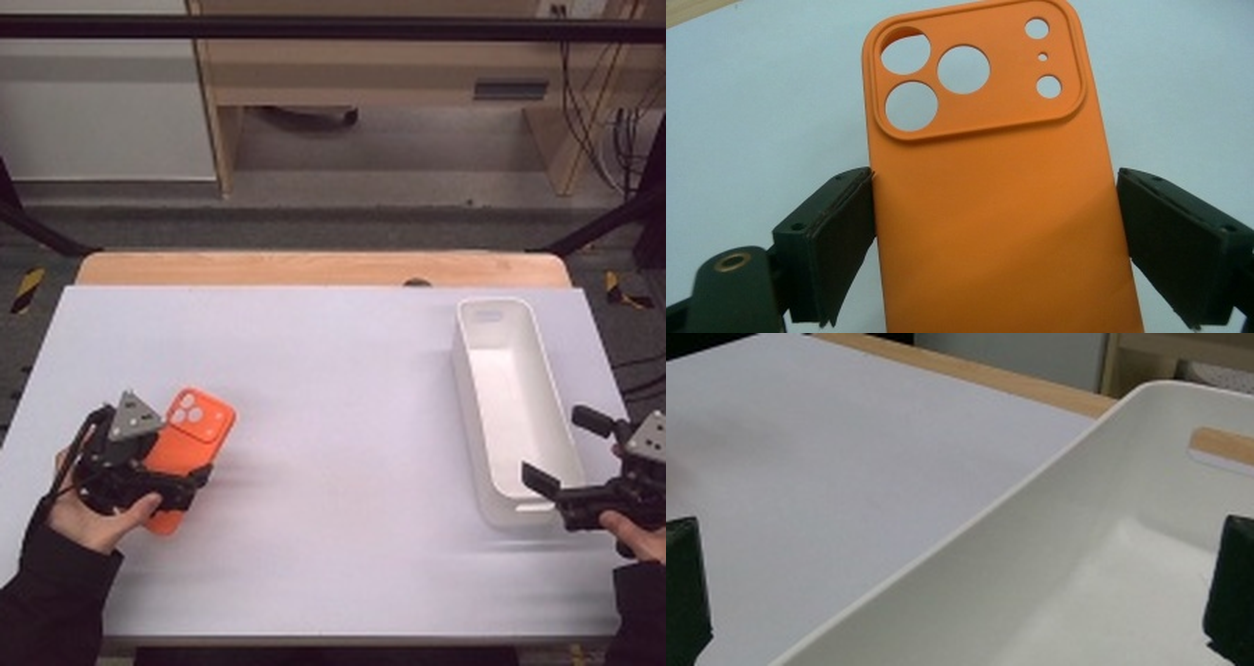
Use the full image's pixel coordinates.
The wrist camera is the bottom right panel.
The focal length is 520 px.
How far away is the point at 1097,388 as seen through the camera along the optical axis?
1.59 m

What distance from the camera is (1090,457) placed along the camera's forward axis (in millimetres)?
255

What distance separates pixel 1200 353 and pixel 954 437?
118.6 centimetres

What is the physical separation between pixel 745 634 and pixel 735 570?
0.177 ft

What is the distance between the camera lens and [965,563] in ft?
0.63

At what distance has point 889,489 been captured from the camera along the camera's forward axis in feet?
1.23

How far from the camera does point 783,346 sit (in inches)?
25.93

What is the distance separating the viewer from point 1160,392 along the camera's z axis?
0.29 m

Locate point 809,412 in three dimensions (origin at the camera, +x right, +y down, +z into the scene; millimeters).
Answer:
(-147, -85, 487)

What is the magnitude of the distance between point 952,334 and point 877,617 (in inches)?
68.87

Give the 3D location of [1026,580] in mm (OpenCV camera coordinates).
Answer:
(30, 38, 245)

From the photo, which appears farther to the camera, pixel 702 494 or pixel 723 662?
pixel 702 494

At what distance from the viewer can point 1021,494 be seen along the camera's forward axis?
20.8cm

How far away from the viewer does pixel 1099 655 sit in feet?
0.83

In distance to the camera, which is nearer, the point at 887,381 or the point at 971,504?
the point at 971,504

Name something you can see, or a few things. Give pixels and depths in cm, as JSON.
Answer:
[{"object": "empty tray", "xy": [941, 561], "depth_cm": 17.8}]

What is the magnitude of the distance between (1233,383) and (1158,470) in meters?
1.72

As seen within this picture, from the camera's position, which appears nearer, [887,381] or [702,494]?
[702,494]
